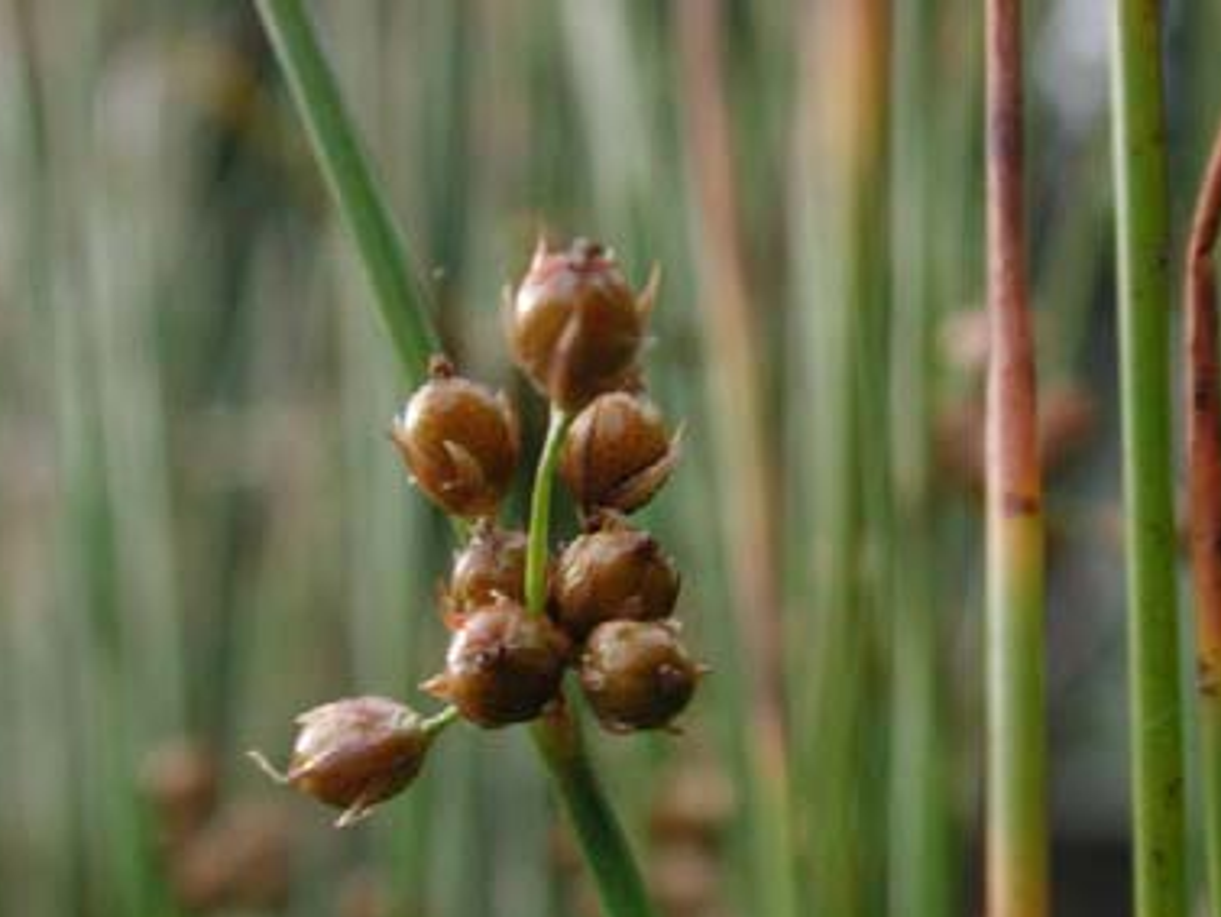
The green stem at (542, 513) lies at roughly 7.6 cm from the camera.
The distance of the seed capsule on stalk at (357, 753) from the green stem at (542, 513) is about 0.8 cm.
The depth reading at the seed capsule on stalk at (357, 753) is 8.1 cm.
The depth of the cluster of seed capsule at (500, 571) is 8.0 cm.
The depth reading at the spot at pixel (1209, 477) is 8.7 cm.
